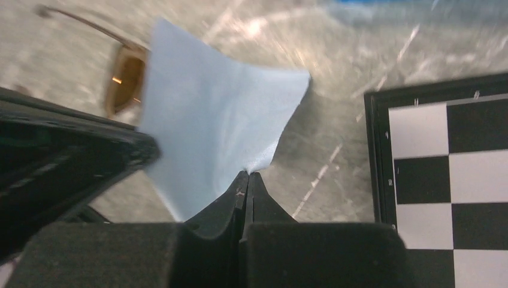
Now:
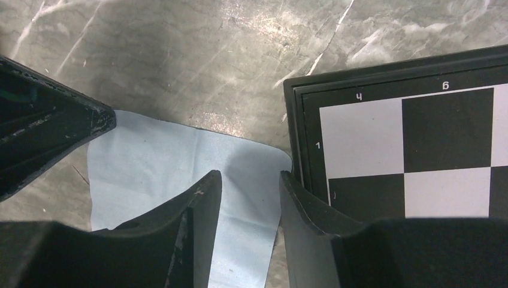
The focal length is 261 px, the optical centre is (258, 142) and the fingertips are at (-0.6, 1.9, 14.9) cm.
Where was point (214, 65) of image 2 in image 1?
[310, 81]
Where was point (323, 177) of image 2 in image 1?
[390, 158]
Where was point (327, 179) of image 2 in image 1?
[393, 159]
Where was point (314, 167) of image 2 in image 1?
[384, 151]
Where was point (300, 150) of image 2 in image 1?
[374, 140]
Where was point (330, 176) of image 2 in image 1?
[395, 157]
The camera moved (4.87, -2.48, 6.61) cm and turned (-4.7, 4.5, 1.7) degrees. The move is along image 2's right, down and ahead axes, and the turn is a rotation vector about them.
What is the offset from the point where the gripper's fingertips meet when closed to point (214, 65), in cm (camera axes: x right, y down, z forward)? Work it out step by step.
Match in image 1: (310, 81)
Lens distortion: small
Without the rotation = (310, 81) rotated by (4.7, -4.5, -1.7) degrees = (288, 58)
Parallax in x = 288 - 214 = 74 px
Pixels from centre = 288 - 258 = 30 px
Depth = (focal length * move right - pixels from centre * move ahead) / parallax = (261 * 4.87 - 30 * 6.61) / 74 = (1271.07 - 198.3) / 74 = 1072.77 / 74 = 14.5 cm
Right of the camera = (x - centre x) * depth / focal length = (214 - 258) * 14.5 / 261 = -2.4 cm
Down from the camera = (y - centre y) * depth / focal length = (65 - 142) * 14.5 / 261 = -4.3 cm
From the fingertips = (right, down, depth) - fingertips = (-2.4, -4.3, 14.5) - (-0.6, 1.9, 14.9) = (-1.8, -6.2, -0.4) cm
Is that point where the fingertips would close? no
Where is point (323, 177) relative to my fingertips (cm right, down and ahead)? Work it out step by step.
Match in image 1: (390, 158)
Lens distortion: small
Without the rotation = (390, 158) rotated by (4.7, -4.5, -1.7) degrees = (365, 133)
Parallax in y = 133 - 177 = -44 px
Pixels from centre = 133 - 142 = -9 px
Depth = (focal length * move down - pixels from centre * move ahead) / parallax = (261 * (-2.48) - (-9) * 6.61) / (-44) = (-647.28 - (-59.49)) / (-44) = -587.79 / (-44) = 13.4 cm
Right of the camera = (x - centre x) * depth / focal length = (323 - 258) * 13.4 / 261 = 3.3 cm
Down from the camera = (y - centre y) * depth / focal length = (177 - 142) * 13.4 / 261 = 1.8 cm
From the fingertips = (right, down, depth) - fingertips = (3.3, 1.8, 13.4) - (-0.6, 1.9, 14.9) = (3.9, -0.1, -1.5) cm
Is that point where the fingertips would close? maybe
